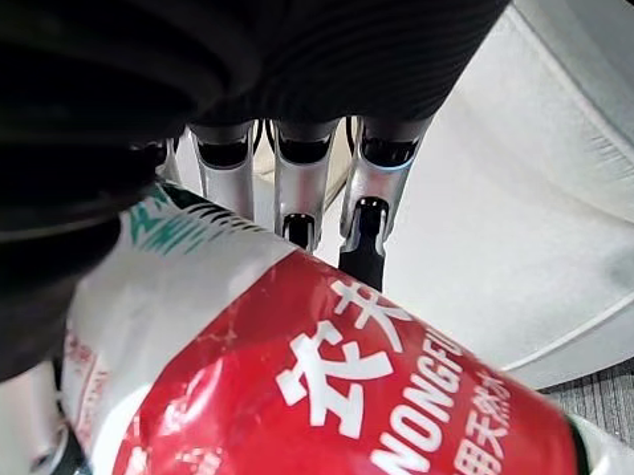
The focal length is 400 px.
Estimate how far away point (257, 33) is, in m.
0.052
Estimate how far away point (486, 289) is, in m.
0.396
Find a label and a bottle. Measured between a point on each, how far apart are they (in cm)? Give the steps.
Label: pixel (322, 429), depth ≈ 6.7 cm
Bottle: pixel (263, 410), depth ≈ 6.9 cm
Difference across the image ≈ 1.0 cm
Depth difference = 6.9 - 6.7 = 0.2 cm
Total distance = √(difference across the image² + depth difference²) = √(1.0² + 0.2²) = 1.0 cm
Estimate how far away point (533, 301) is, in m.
0.368
